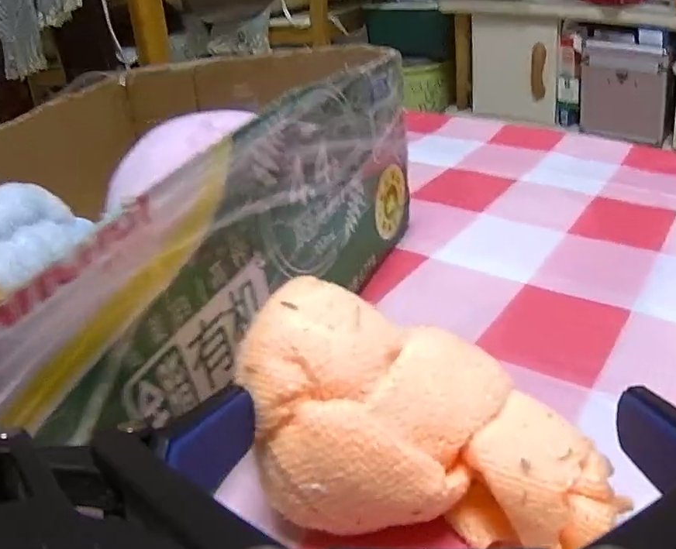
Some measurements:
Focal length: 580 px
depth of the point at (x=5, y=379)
Looks like 4.1 inches.
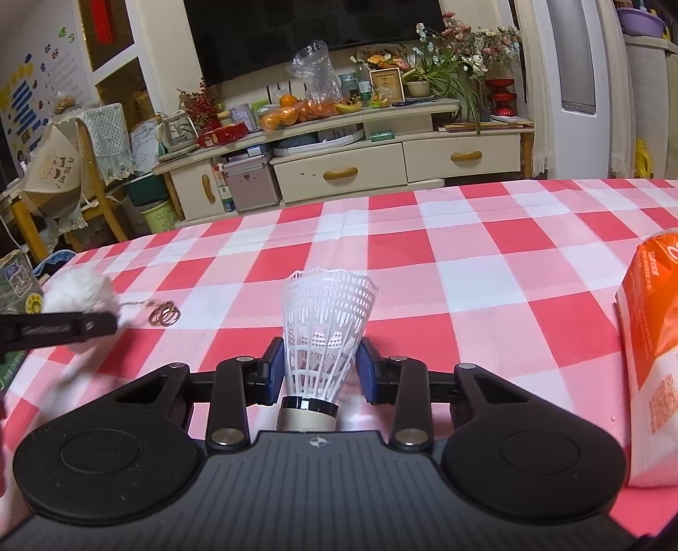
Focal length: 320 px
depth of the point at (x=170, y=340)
Looks like 8.9 inches.
